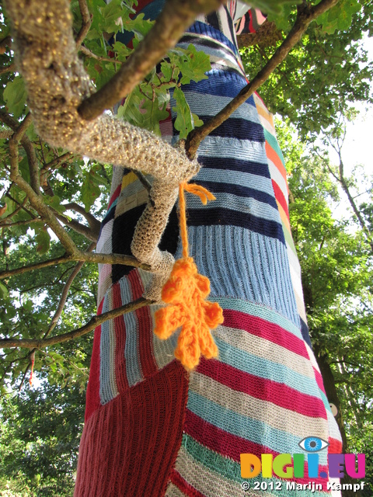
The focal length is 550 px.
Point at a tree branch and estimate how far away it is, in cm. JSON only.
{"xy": [37, 199], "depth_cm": 77.9}
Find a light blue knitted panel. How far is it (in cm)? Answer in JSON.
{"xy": [244, 262], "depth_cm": 105.9}
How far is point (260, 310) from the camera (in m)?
1.002
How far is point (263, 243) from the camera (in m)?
1.112
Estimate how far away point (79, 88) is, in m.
0.553
